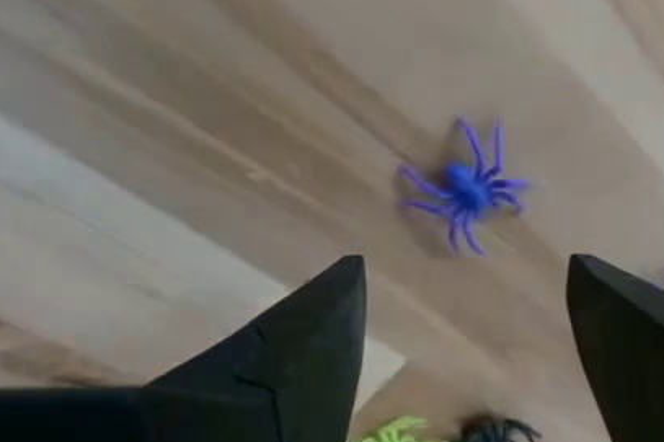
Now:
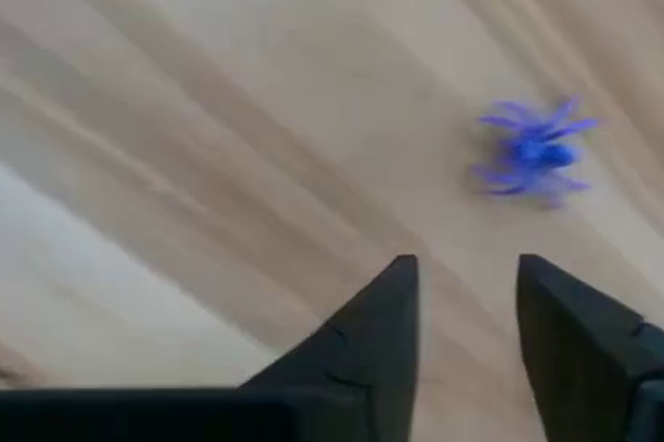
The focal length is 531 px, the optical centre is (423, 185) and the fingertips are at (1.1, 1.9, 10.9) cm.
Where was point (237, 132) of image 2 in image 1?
[343, 110]
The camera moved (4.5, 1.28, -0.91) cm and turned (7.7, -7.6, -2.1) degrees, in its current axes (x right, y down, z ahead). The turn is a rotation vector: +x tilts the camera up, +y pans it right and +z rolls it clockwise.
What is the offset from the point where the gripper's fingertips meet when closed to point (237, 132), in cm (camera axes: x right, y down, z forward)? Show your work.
Same point in image 1: (343, 110)
Lens distortion: small
With the camera's turn undone = (343, 110) rotated by (-7.7, 7.6, 2.1) degrees = (416, 181)
Shift in x = 416 - 237 = 179 px
Pixels from centre = 416 - 423 = -7 px
Depth = (focal length * move right - pixels from centre * move ahead) / shift = (531 * 4.5 - (-7) * (-0.91)) / 179 = (2389.5 - 6.37) / 179 = 2383.13 / 179 = 13.3 cm
Right of the camera = (x - centre x) * depth / focal length = (237 - 423) * 13.3 / 531 = -4.7 cm
Down from the camera = (y - centre y) * depth / focal length = (132 - 185) * 13.3 / 531 = -1.3 cm
From the fingertips = (right, down, depth) - fingertips = (-4.7, -1.3, 13.3) - (1.1, 1.9, 10.9) = (-5.8, -3.2, 2.4) cm
If I closed now, would that point be between the fingertips? no
